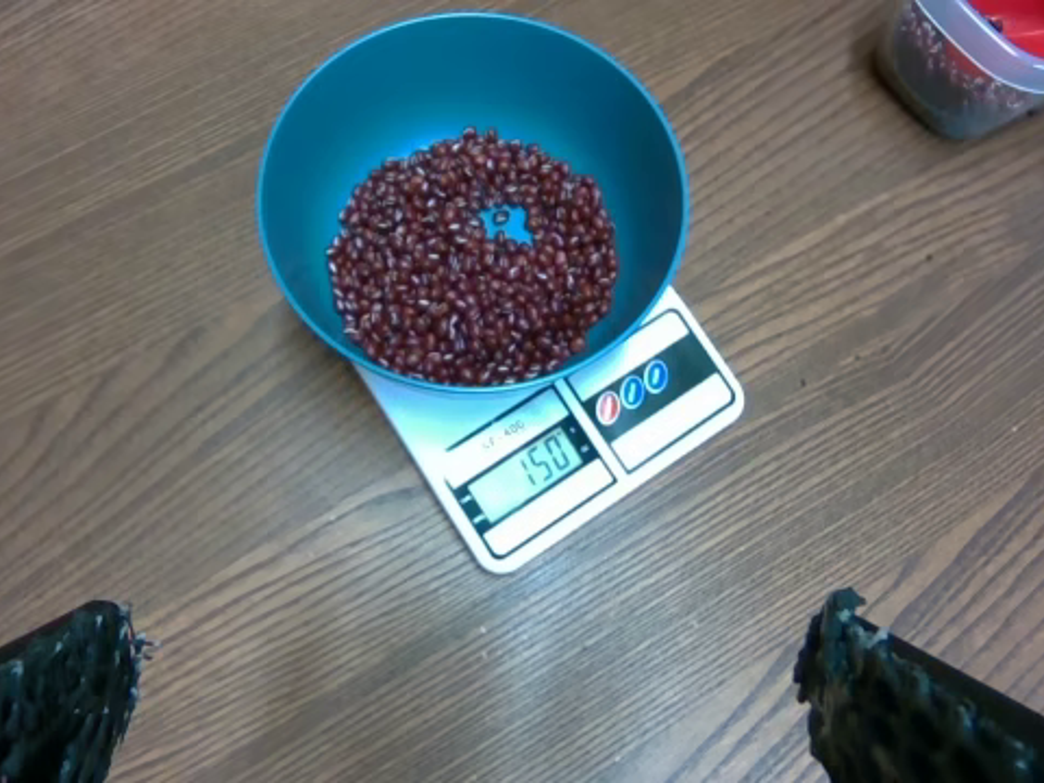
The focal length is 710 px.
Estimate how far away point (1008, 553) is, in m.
0.341
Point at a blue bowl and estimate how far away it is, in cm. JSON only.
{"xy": [294, 153], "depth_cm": 29.1}
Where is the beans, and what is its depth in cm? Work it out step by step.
Location: (473, 257)
Edge pixels: (329, 257), (616, 257)
Apparent size = 616 - 329 = 287 px
Physical size ≈ 13.3 cm
Depth = focal length * physical size / apparent size = 710 * 13.3 / 287 = 32.9 cm
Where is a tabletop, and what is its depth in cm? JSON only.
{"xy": [42, 392], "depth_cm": 35.5}
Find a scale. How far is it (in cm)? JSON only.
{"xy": [662, 403], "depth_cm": 34.0}
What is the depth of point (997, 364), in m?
0.367
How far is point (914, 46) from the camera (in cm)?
36.6
